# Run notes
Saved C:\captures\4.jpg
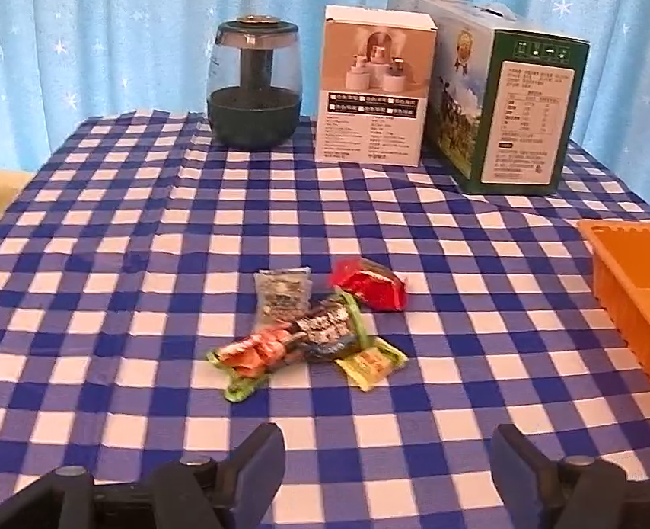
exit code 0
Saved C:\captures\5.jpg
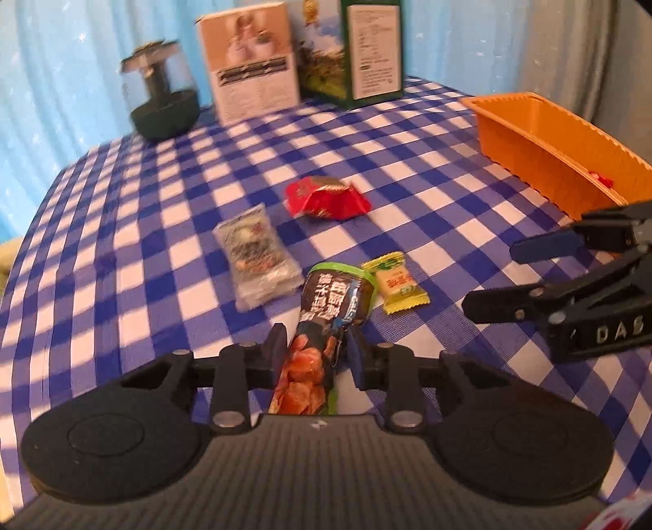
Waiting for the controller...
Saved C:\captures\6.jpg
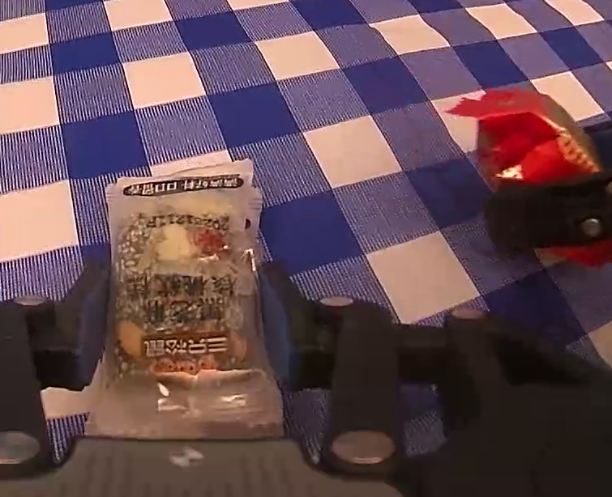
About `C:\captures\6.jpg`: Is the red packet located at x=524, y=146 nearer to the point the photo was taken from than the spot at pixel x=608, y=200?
no
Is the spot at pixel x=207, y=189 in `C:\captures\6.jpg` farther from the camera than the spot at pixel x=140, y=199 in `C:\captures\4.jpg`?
no
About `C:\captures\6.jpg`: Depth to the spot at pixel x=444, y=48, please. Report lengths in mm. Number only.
254
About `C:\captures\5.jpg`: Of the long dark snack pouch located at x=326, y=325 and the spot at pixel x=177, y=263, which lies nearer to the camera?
long dark snack pouch located at x=326, y=325
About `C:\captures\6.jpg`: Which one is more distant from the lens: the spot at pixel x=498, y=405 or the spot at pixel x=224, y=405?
spot at pixel x=224, y=405
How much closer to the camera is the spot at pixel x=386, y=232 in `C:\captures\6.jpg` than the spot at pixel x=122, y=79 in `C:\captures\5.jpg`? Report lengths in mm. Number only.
149
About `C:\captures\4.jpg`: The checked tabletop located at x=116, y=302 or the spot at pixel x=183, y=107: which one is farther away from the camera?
spot at pixel x=183, y=107
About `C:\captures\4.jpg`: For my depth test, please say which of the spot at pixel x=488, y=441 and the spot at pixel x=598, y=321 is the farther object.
spot at pixel x=598, y=321
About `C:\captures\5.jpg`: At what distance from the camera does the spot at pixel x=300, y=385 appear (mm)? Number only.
128
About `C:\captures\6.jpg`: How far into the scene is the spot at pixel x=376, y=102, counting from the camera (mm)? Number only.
228
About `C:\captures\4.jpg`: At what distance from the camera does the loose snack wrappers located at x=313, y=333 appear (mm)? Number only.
403
